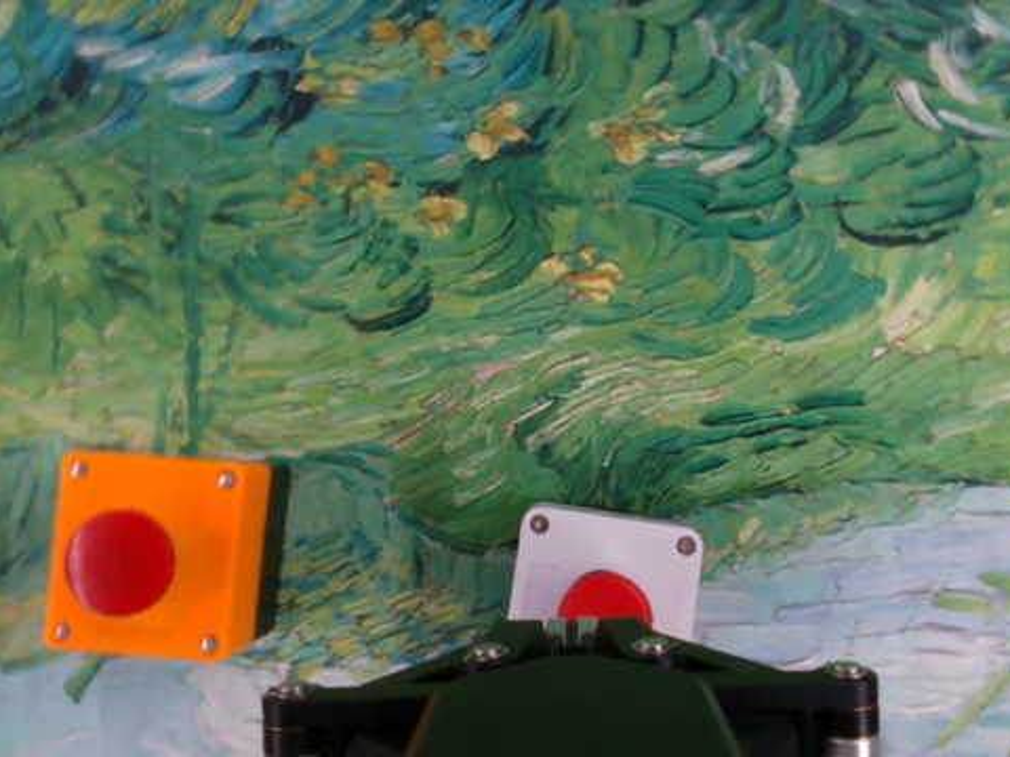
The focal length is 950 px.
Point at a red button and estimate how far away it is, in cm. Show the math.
Pixel: (602, 575)
Edge pixels: (564, 593), (647, 599)
Apparent size = sqrt((647 - 564)^2 + (599 - 593)^2) = 83 px
Real size: about 3.0 cm
Distance from the camera = focal length * real size / apparent size = 950 * 3.0 / 83 = 34.3 cm
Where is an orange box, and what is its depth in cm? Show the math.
Pixel: (156, 556)
Edge pixels: (150, 654), (165, 457)
Apparent size = sqrt((165 - 150)^2 + (654 - 457)^2) = 198 px
Real size: about 7.7 cm
Distance from the camera = focal length * real size / apparent size = 950 * 7.7 / 198 = 36.9 cm
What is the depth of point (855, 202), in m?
0.447
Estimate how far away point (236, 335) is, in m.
0.443
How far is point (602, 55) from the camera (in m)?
0.451
